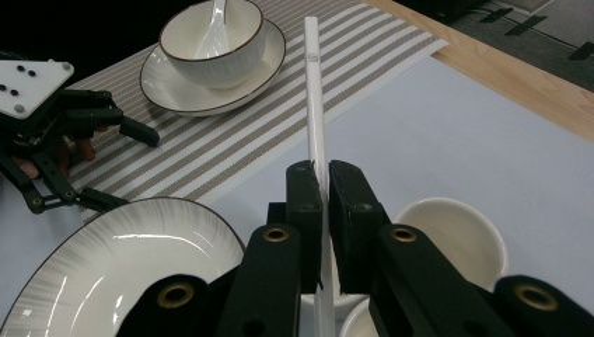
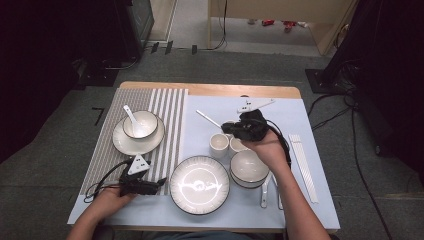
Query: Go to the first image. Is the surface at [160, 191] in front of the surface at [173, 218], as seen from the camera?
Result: no
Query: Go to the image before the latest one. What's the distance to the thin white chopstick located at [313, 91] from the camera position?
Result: around 123 mm
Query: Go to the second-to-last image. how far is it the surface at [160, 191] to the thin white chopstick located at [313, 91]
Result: around 238 mm
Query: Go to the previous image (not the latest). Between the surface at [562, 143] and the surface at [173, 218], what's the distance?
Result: around 352 mm
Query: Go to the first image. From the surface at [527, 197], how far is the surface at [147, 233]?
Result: around 321 mm
